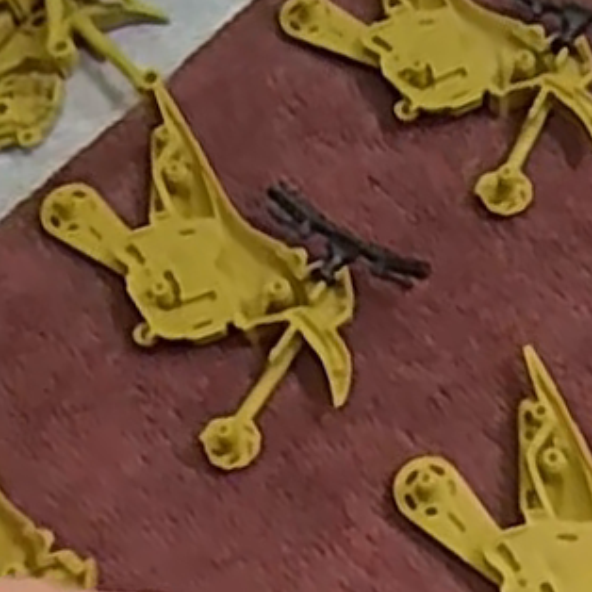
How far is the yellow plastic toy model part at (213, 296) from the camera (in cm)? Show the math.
Edge pixels: (149, 93), (351, 378)
Real size ~ 9.2 cm
Size in pixels = sqrt((351 - 149)**2 + (378 - 93)**2) = 349 px
Focal length ~ 1290 px
Depth = focal length * real size / size in pixels = 1290 * 9.2 / 349 = 34.0 cm
